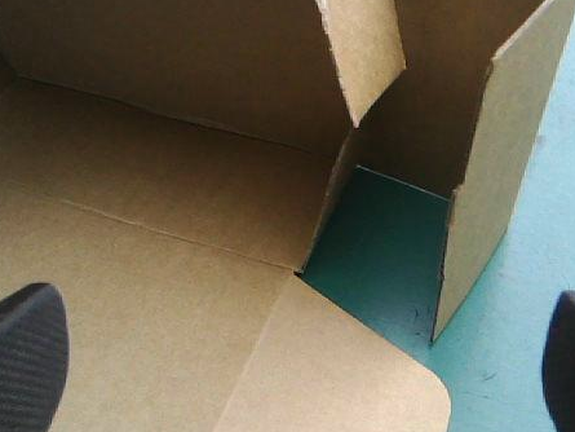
1. Work out how far the point at (138, 268) is from the camera's viewpoint. [cm] A rough figure will do.
37 centimeters
2. So how far away from us is the point at (495, 418) in this picture, in cm? A rough figure will do.
30 centimeters
3. Need depth of the point at (118, 162) from the camera. [cm] A rough figure will do.
43 centimeters
4. Please tell me the depth of the point at (21, 106) as seen from the camera. [cm] A rough figure will do.
47 centimeters
5. Can you see whether the point at (474, 166) or the point at (297, 93) is farther from the camera?
the point at (297, 93)
6. What distance separates the point at (18, 184) from the camera, in cm? A rough figure will do.
42 centimeters
7. What is the distance between the point at (495, 418) and the point at (297, 93), measured point to point, in cm? A rough figure will do.
21 centimeters
8. How distant is the point at (18, 184) from the point at (118, 162), in cm? A rough figure will do.
6 centimeters
